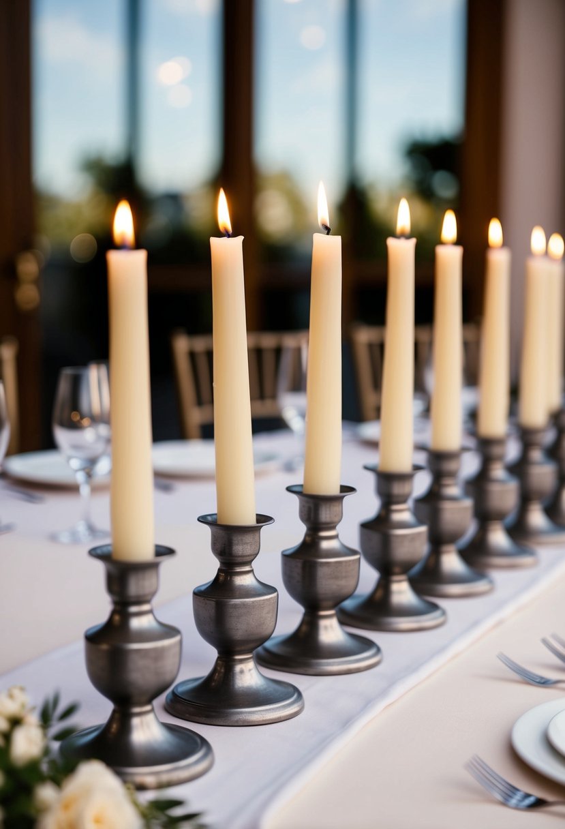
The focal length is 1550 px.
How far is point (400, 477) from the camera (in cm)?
139.0
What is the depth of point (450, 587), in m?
1.490
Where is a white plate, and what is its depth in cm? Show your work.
Location: (199, 459)
Edge pixels: (154, 457), (279, 461)
Size in pixels = √((279 − 154)² + (461 − 457)²) = 125 px
Physical size ≈ 16.5 cm
Depth = focal length × physical size / size in pixels = 1550 × 16.5 / 125 = 204.6 cm
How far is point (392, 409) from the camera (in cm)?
140.8
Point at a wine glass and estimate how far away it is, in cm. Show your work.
Location: (83, 436)
Edge pixels: (80, 542), (83, 367)
Size in pixels = √((83 − 80)² + (542 − 367)²) = 175 px
Physical size ≈ 19.2 cm
Depth = focal length × physical size / size in pixels = 1550 × 19.2 / 175 = 170.1 cm
